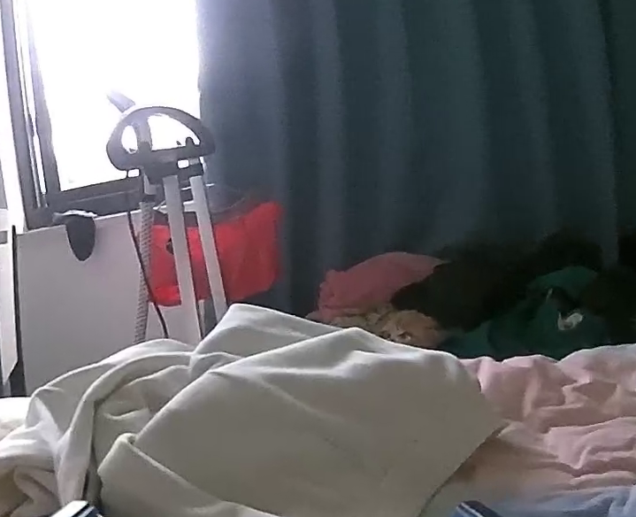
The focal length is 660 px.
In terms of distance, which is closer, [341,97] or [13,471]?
[13,471]

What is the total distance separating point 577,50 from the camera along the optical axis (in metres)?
1.573

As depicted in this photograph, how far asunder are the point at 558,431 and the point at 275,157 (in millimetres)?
1242

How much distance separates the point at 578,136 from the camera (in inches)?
62.93

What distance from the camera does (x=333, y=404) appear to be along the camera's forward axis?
0.518 m

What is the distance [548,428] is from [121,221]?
1.551 meters

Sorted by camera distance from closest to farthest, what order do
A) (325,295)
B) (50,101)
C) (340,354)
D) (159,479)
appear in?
1. (159,479)
2. (340,354)
3. (325,295)
4. (50,101)

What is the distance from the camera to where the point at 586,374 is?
0.626 metres

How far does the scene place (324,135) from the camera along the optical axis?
64.91 inches

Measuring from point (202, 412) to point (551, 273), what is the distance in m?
1.030

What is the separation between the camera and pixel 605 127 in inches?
62.13

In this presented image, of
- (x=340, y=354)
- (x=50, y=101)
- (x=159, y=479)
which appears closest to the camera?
(x=159, y=479)

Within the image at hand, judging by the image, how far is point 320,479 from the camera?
476 mm

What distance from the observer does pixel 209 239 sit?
1.383 meters

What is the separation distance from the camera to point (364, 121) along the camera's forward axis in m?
1.660

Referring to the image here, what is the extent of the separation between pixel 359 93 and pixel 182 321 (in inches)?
29.00

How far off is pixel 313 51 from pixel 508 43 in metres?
0.501

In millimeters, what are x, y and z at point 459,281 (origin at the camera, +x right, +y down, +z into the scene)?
(311, 45, 1422)

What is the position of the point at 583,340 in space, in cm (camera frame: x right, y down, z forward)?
(51.6, 14.5, 119.3)

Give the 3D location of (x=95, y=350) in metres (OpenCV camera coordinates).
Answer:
(-0.664, 0.262, 1.862)

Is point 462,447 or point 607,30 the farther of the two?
point 607,30

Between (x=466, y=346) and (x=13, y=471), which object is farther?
(x=466, y=346)

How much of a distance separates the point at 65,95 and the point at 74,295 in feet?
2.032
